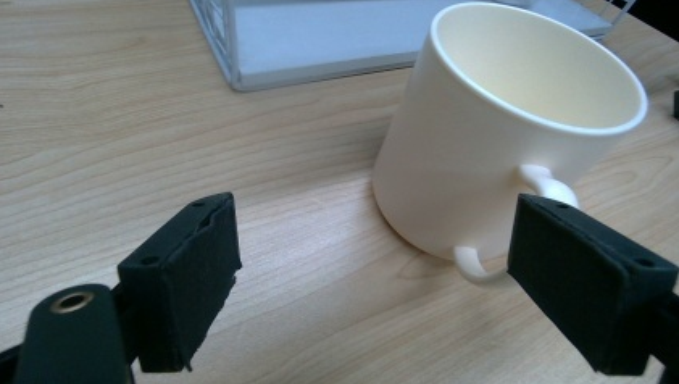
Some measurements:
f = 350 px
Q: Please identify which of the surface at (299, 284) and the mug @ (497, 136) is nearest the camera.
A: mug @ (497, 136)
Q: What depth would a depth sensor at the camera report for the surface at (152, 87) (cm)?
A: 21.6
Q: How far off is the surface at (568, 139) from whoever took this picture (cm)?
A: 10.6
